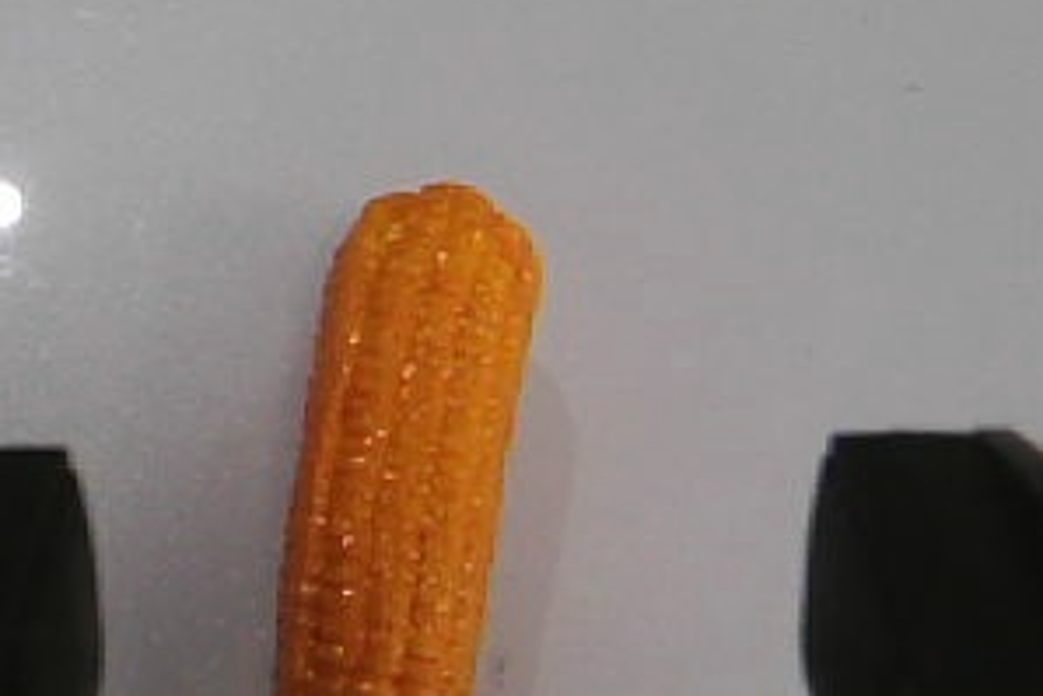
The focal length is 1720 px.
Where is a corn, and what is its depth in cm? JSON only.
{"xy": [404, 512], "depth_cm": 33.2}
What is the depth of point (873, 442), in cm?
11.8
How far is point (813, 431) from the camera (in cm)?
39.0
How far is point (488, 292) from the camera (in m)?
0.361
